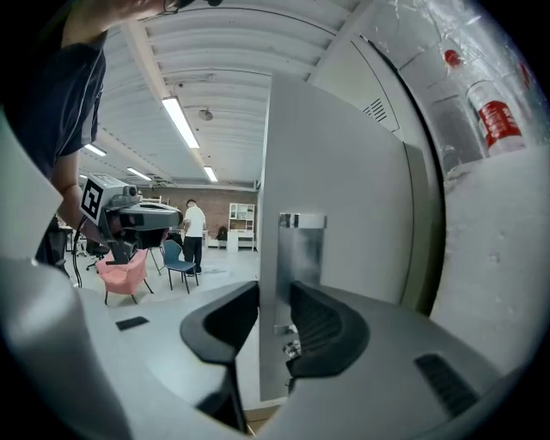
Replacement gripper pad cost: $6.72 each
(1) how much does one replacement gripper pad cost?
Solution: One replacement pad costs $6.72.
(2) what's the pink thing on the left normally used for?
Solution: It's a chair, so it's for sitting on.
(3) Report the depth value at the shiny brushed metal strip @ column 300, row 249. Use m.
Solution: 0.11 m
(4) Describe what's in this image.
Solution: A fisheye view shows black gripper fingers at a grey door panel with a metal handle, a bottle with a red label at upper right, and a room with chairs and people on the left.
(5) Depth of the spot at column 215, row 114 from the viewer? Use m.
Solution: 1.65 m
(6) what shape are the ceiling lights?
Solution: They're long, thin rectangles.
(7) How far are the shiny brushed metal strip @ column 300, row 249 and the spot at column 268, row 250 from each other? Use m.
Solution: 0.03 m
